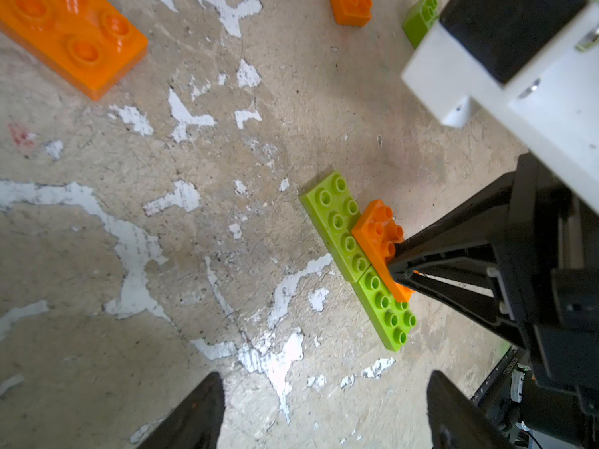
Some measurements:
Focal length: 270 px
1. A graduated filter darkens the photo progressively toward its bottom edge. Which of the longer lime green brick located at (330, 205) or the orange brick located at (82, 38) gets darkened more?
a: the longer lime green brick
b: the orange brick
a: the longer lime green brick
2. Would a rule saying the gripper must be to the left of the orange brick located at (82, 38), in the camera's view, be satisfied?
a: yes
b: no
b: no
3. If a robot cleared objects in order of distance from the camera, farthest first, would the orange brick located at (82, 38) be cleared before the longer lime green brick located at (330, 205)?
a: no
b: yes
a: no
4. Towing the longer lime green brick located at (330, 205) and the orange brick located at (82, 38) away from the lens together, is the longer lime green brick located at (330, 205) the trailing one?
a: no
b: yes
a: no
